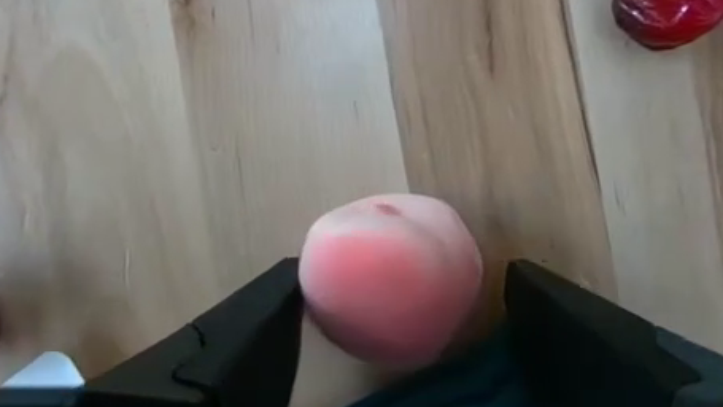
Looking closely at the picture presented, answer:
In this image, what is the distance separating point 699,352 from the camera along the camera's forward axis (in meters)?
0.067

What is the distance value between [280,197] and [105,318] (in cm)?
4.4

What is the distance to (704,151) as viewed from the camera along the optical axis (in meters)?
0.119

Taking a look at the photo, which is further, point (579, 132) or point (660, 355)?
point (579, 132)

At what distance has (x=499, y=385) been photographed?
104 millimetres

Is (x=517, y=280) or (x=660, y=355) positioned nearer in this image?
(x=660, y=355)

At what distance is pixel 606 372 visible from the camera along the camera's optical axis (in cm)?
7.1

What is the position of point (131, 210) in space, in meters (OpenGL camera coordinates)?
(-0.048, -0.001, -0.108)

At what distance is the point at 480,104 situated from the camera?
11.4cm

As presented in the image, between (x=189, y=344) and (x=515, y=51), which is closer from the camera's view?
(x=189, y=344)

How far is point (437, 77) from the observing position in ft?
0.372

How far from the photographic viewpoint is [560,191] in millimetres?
116

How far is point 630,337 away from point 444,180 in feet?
0.172

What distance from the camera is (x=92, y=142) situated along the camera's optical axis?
107mm

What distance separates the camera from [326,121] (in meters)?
0.111

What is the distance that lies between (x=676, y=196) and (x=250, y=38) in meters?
0.103

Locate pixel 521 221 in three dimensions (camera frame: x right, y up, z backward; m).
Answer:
(0.036, -0.004, -0.115)

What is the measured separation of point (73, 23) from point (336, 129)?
59 millimetres

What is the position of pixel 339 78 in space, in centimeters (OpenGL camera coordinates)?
(-0.5, 2.7, -11.1)

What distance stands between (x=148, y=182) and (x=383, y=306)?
57 millimetres

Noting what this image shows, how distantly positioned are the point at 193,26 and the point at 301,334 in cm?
6.8
